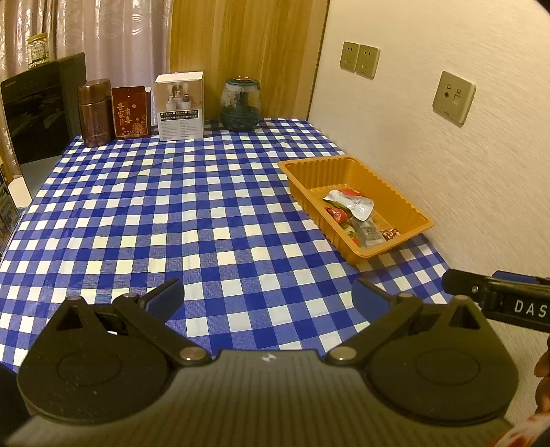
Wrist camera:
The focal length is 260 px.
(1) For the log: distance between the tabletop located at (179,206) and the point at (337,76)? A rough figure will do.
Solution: Approximately 25 inches
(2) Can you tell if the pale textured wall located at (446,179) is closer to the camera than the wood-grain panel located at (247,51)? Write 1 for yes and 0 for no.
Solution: 1
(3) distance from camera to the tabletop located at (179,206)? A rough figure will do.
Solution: Approximately 19 inches
